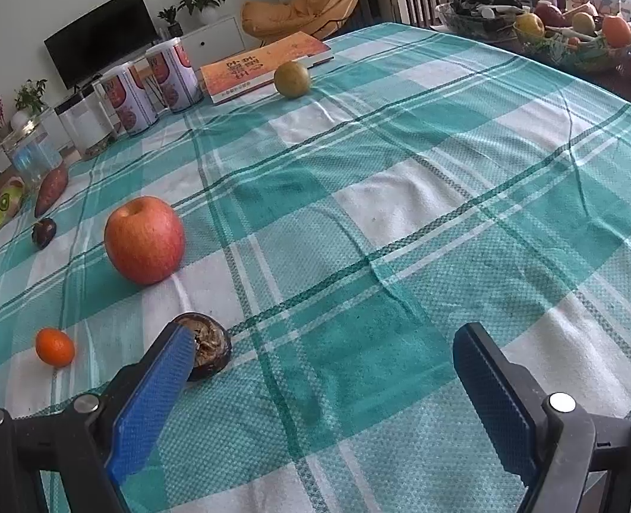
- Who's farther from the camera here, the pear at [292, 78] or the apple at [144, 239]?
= pear
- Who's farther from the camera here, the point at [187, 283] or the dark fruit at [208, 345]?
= point at [187, 283]
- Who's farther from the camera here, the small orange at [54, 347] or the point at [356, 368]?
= small orange at [54, 347]
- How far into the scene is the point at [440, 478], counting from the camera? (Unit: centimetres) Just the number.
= 13.6
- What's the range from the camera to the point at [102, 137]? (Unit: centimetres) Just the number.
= 53.9
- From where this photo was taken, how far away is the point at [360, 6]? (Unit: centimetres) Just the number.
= 202.1
